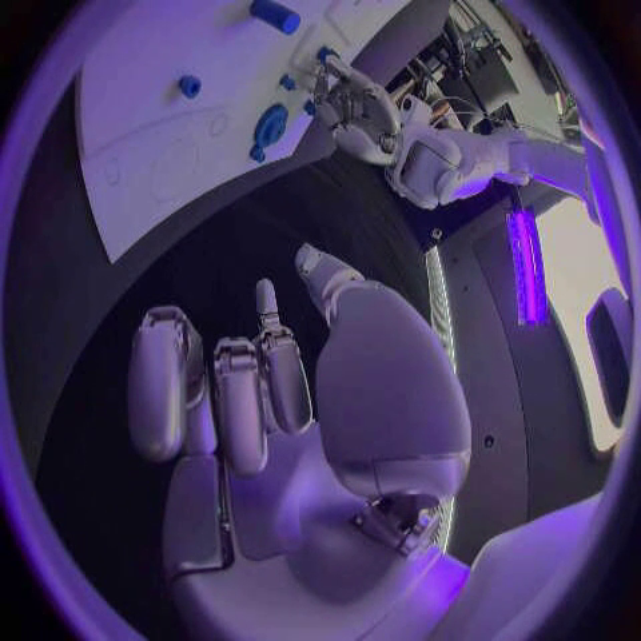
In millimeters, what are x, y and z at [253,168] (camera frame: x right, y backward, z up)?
(-107, -259, 208)

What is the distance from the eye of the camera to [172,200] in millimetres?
152

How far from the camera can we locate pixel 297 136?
11.52 inches

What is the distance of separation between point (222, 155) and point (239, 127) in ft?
0.118

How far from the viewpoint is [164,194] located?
13.4 centimetres

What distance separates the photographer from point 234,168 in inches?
8.57

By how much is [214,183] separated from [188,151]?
80mm

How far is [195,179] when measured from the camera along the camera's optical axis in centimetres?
16.4

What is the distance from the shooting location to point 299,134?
0.293 m

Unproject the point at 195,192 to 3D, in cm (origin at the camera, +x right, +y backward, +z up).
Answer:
(-15.3, -18.0, 13.1)

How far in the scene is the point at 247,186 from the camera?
1.002ft

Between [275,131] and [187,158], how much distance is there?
132 millimetres

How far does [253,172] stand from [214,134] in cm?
16.1

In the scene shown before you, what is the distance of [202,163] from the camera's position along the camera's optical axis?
0.507 feet

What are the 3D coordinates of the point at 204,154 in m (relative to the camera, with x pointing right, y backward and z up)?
(-0.124, -0.148, 0.150)

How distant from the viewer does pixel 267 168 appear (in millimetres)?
321
